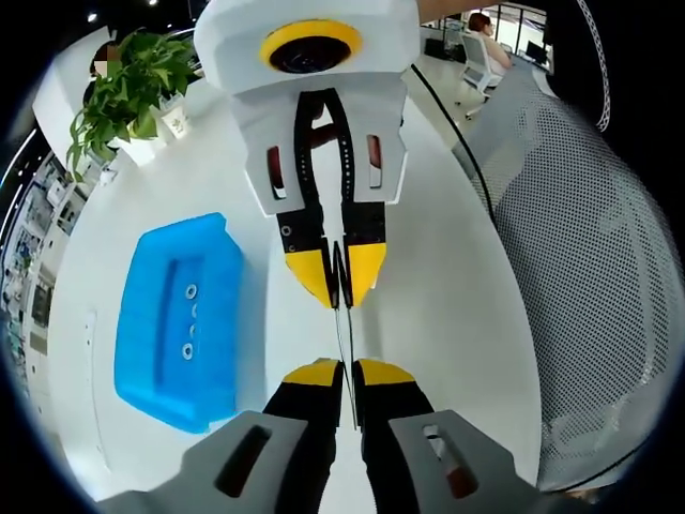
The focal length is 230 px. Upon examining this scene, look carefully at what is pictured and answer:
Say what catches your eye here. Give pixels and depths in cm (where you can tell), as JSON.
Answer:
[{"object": "tweezers", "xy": [351, 338], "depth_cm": 15.7}, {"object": "container", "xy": [162, 353]}]

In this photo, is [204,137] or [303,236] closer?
[303,236]

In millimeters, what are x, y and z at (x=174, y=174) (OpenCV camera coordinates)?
(-308, -151, 299)

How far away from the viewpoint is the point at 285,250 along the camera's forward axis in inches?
4.58

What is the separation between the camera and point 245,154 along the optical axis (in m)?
0.285

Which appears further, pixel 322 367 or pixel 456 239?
pixel 456 239

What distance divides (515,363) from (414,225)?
0.156 metres

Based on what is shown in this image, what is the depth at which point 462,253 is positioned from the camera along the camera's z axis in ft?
0.603

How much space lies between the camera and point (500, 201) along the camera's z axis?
0.227 m

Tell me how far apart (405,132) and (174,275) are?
13.61 inches

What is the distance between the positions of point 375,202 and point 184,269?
0.695 feet

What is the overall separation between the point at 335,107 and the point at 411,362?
0.166 metres

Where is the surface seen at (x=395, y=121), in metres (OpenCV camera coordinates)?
(0.023, -0.065, 0.091)

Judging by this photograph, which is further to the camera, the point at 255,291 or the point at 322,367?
the point at 255,291

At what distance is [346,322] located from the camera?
16.6cm

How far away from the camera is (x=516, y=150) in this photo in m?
0.195

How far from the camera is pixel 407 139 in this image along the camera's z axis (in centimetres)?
26.8

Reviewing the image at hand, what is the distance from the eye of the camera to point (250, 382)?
14.6cm
